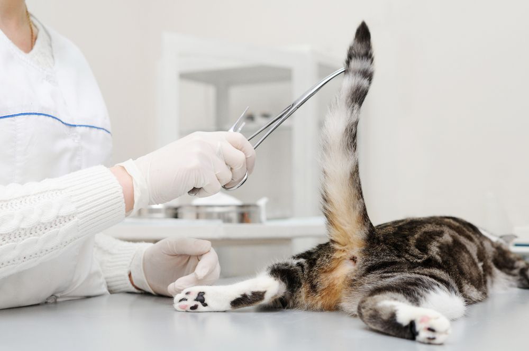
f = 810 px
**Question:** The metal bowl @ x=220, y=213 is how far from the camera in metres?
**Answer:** 1.72

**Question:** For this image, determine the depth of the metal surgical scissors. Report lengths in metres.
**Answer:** 1.04

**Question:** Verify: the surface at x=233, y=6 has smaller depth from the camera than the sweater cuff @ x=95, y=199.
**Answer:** No.

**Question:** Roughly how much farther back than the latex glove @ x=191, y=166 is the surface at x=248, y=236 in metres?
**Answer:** 0.73

